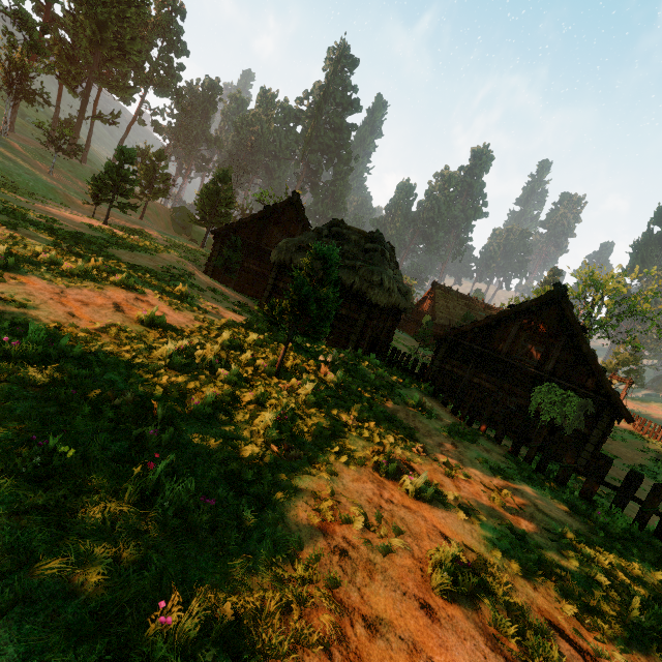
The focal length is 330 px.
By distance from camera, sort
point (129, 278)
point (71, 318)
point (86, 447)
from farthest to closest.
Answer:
point (129, 278) > point (71, 318) > point (86, 447)

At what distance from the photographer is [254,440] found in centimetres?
543

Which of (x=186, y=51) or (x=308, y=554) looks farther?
(x=186, y=51)

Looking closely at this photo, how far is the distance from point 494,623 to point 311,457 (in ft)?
9.91

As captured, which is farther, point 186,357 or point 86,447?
point 186,357

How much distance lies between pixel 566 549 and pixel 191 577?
6.13 meters

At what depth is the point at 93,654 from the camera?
2.18 meters

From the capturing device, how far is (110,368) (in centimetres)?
571

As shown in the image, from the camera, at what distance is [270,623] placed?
279 cm

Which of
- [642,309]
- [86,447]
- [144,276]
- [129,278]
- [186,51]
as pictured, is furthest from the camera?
[186,51]

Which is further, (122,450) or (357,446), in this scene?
(357,446)

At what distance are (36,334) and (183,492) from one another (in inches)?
151

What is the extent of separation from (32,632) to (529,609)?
5071 mm

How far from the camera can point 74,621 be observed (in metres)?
2.33

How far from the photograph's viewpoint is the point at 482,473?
7520 mm

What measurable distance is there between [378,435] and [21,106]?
8013 centimetres

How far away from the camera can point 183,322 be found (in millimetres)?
9969

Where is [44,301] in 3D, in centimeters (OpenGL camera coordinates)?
(-634, 65, -734)

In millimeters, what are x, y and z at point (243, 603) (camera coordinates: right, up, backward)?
(-746, -2327, -2826)

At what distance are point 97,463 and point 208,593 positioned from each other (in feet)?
6.44

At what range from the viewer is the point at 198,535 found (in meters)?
3.33

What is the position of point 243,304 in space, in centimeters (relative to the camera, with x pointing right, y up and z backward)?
(-470, 142, -1778)

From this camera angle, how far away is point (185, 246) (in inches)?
1323
